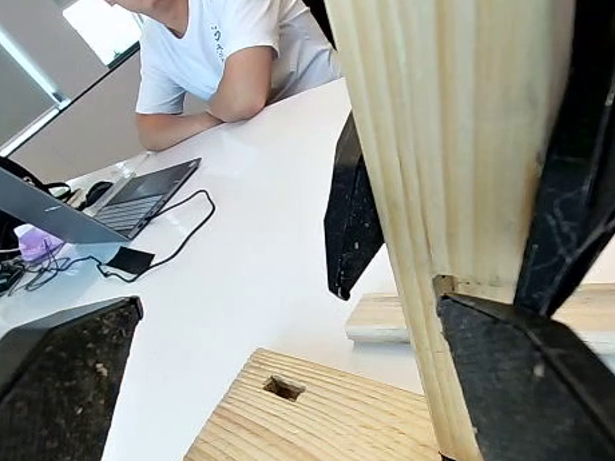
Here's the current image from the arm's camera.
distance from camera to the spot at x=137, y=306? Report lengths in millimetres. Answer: About 96 mm from the camera.
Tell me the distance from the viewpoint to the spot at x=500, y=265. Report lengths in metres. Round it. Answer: Its depth is about 0.11 m.
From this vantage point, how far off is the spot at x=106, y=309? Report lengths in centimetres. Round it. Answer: The camera is 8 cm from the spot at x=106, y=309.
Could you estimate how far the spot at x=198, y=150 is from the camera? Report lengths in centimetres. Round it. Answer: Its depth is about 94 cm.
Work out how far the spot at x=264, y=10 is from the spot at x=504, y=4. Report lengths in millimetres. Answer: Straight line: 927 mm.
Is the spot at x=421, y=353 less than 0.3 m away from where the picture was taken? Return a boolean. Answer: True
